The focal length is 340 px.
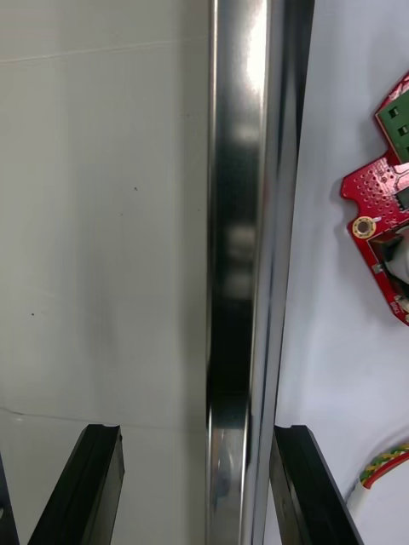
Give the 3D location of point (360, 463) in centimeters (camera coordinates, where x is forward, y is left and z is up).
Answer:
(12.5, -6.1, -7.2)

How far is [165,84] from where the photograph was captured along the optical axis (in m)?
0.091

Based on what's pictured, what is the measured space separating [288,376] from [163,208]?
0.070 m

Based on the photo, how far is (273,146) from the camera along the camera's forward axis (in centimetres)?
6.7

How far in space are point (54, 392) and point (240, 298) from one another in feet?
0.313

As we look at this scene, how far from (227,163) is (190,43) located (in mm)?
44

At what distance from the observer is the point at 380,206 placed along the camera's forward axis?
0.293 ft

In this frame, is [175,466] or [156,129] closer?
[156,129]

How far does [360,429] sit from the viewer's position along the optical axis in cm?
12.0

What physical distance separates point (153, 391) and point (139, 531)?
8.1 cm

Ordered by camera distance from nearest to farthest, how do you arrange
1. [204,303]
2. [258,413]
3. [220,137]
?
[220,137] → [258,413] → [204,303]

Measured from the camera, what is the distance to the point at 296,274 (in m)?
0.103

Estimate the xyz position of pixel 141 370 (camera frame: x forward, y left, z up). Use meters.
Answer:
(0.123, 0.021, -0.036)

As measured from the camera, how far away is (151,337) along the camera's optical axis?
0.118 meters

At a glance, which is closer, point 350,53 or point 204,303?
point 350,53

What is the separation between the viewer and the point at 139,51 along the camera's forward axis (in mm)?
89

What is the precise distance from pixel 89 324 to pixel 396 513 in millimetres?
140

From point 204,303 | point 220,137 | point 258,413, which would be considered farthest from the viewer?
point 204,303

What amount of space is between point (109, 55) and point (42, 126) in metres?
0.028

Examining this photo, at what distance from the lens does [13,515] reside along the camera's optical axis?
0.161 metres

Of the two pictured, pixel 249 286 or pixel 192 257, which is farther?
pixel 192 257

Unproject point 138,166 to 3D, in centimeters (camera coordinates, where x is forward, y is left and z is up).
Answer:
(9.9, 1.7, 3.1)

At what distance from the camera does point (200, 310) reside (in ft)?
0.367
